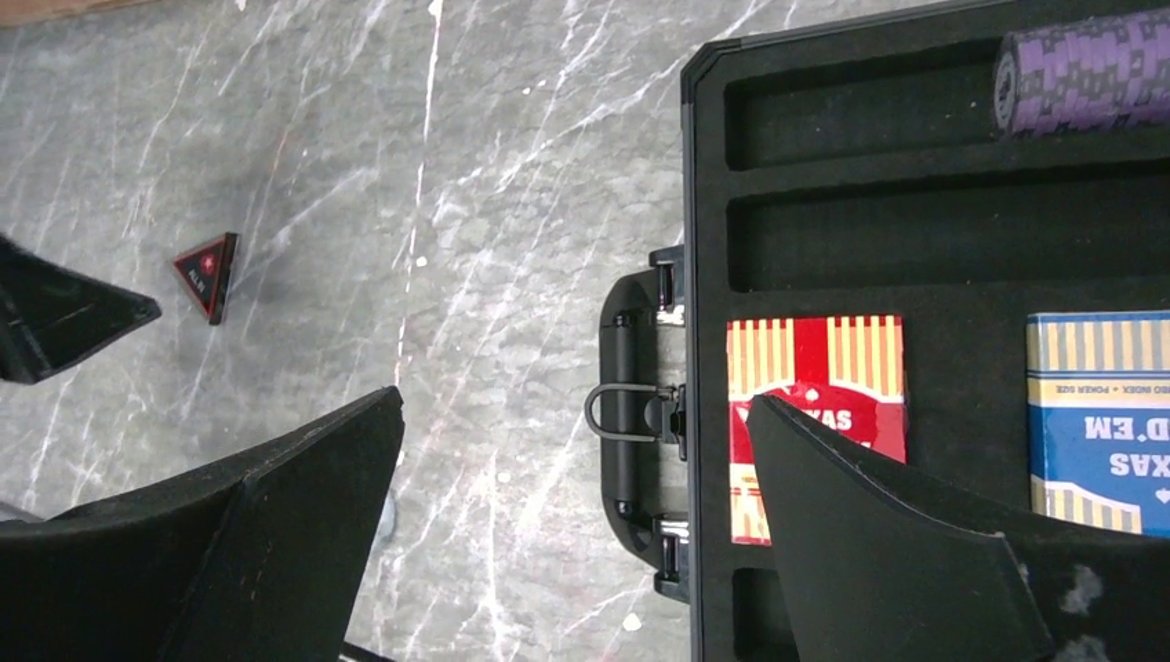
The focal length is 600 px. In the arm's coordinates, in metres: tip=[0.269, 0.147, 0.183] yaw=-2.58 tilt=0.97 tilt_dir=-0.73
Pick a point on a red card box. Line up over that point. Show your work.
Red card box: at (813, 373)
Going straight down, the gripper lands at: (689, 383)
Offset right in the picture ≈ 0.051 m
Offset up in the picture ≈ 0.004 m
Picture right, in the arm's axes = (cos(yaw), sin(yaw)) = (cos(-2.58), sin(-2.58)) = (-0.846, -0.533)
Picture up, in the arm's axes = (-sin(yaw), cos(yaw)) = (0.533, -0.846)
Move = offset right × picture right + offset up × picture up = 0.051 × (-0.846, -0.533) + 0.004 × (0.533, -0.846) = (-0.041, -0.031) m
Target = tip + move = (0.269, 0.147) + (-0.041, -0.031) = (0.228, 0.116) m
Length of the move = √((-0.041)² + (-0.031)²) = 0.051 m
Lined up before moving (within 0.02 m)? 0.051 ≥ 0.02, so no
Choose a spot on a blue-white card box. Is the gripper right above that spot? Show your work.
Blue-white card box: at (1097, 415)
Going straight down, the gripper lands at: (689, 383)
Offset right in the picture ≈ 0.142 m
Offset up in the picture ≈ -0.009 m
Picture right, in the arm's axes = (cos(yaw), sin(yaw)) = (cos(-2.58), sin(-2.58)) = (-0.846, -0.533)
Picture up, in the arm's axes = (-sin(yaw), cos(yaw)) = (0.533, -0.846)
Move = offset right × picture right + offset up × picture up = 0.142 × (-0.846, -0.533) + (-0.009) × (0.533, -0.846) = (-0.125, -0.068) m
Target = tip + move = (0.269, 0.147) + (-0.125, -0.068) = (0.144, 0.079) m
Length of the move = √((-0.125)² + (-0.068)²) = 0.142 m
Lined up (within 0.02 m)? 0.142 ≥ 0.02, so no
